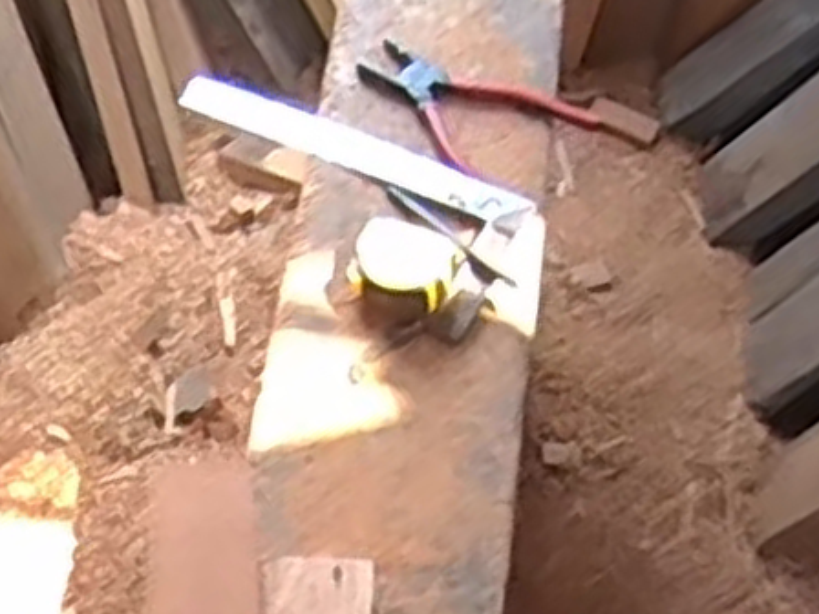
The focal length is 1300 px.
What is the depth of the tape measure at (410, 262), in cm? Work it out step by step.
Endpoints: (347, 268), (458, 268)
Physical size ≈ 8.0 cm
Size in pixels = 458 - 347 = 111 px
Depth = focal length * physical size / size in pixels = 1300 * 8.0 / 111 = 93.7 cm
